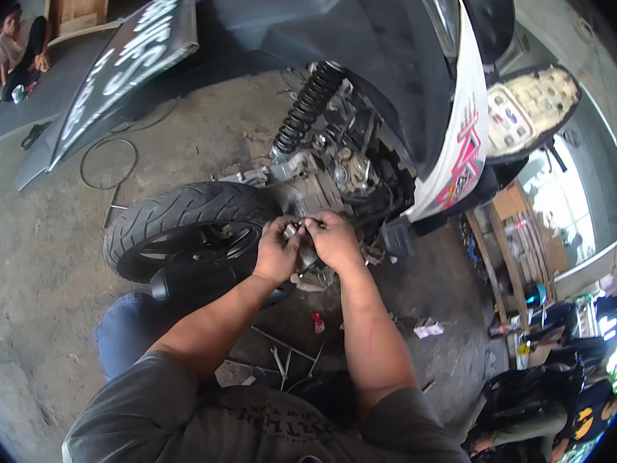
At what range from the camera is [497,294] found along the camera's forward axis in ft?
4.751

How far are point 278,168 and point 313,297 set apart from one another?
552 millimetres

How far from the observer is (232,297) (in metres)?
0.361

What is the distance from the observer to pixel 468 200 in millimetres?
788

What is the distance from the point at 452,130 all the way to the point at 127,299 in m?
0.522

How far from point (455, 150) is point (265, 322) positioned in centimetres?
78.2

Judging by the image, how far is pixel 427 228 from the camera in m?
0.903

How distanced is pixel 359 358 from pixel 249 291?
0.692 ft

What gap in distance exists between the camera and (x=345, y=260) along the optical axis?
0.381m

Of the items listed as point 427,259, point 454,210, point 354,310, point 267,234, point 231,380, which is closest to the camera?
point 354,310

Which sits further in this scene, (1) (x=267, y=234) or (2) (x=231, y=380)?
(2) (x=231, y=380)

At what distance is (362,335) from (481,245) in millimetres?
1861

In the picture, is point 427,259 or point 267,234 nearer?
point 267,234

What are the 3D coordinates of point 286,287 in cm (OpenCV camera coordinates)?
(-5.6, 14.2, 59.6)

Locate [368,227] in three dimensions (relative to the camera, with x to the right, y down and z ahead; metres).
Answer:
(0.148, -0.009, 0.572)

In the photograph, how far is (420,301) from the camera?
1242mm

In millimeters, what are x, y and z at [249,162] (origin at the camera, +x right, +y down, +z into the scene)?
(-276, -326, 1058)

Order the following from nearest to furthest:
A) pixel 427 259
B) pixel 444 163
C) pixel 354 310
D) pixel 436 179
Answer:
1. pixel 444 163
2. pixel 436 179
3. pixel 354 310
4. pixel 427 259

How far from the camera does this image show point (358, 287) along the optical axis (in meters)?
0.368

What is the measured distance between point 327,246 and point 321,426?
0.952 ft

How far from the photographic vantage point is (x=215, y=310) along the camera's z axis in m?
0.337

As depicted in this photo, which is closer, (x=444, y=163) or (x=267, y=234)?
(x=444, y=163)

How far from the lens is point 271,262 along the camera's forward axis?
408 millimetres
